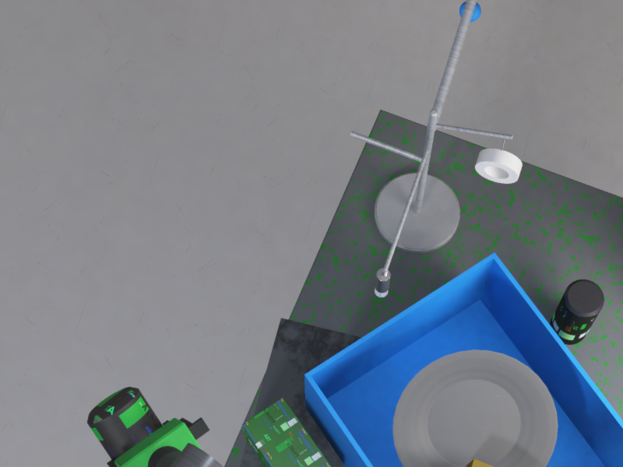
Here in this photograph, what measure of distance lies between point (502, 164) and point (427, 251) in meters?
0.289

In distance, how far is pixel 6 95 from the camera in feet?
9.601

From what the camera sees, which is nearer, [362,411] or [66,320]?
[362,411]

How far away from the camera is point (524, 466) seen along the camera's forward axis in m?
1.783

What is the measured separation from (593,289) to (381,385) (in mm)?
320

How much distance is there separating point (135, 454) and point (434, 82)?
1.572 m

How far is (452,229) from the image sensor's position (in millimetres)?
2025

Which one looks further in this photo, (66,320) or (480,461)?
(66,320)

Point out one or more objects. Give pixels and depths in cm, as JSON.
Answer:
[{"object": "battery", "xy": [381, 283], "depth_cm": 181.5}, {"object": "can", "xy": [577, 310], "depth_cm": 185.3}]

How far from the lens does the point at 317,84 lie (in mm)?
2931

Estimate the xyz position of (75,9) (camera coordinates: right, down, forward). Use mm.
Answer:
(-504, -479, 3000)

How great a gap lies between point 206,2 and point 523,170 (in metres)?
1.147

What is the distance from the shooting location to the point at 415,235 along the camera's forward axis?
202.2 centimetres

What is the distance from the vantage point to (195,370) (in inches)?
106.56

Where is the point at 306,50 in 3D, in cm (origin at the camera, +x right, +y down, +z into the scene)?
(-1.1, -38.7, 296.1)

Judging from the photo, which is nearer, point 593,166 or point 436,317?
point 436,317

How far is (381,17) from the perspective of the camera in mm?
2989

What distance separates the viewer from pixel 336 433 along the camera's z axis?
1.821 meters
